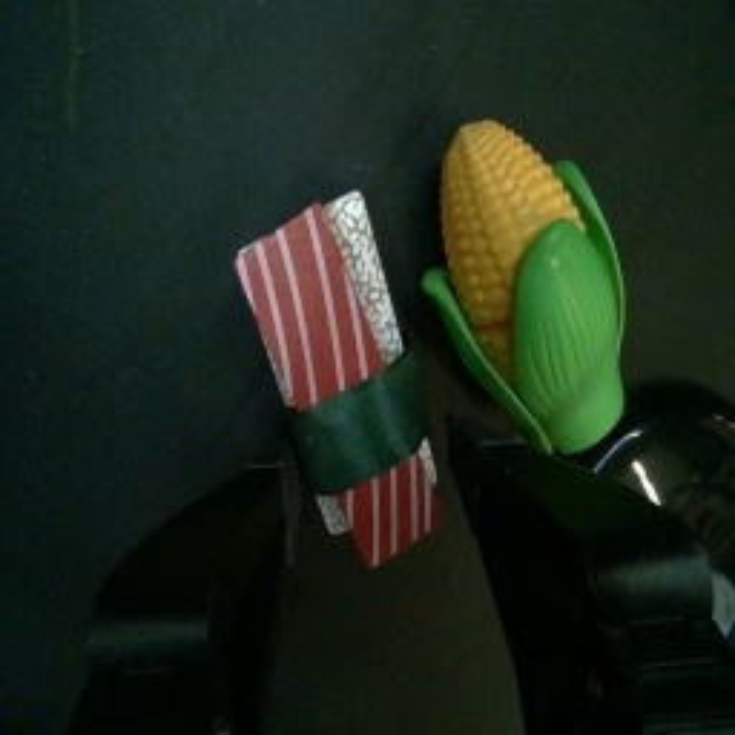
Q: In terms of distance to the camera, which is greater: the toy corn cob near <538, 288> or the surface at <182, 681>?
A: the toy corn cob near <538, 288>
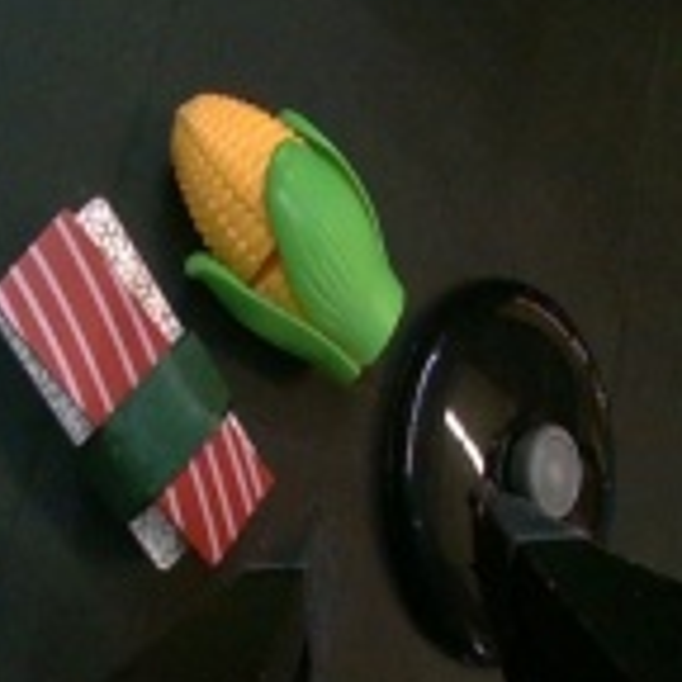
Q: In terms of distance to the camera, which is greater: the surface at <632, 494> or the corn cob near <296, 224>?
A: the surface at <632, 494>
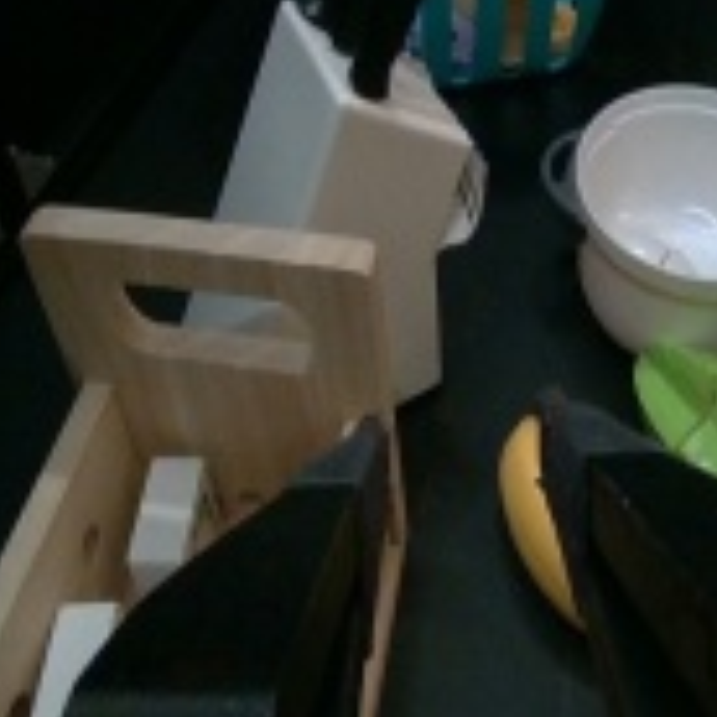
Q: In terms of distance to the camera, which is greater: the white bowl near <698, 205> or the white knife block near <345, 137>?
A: the white bowl
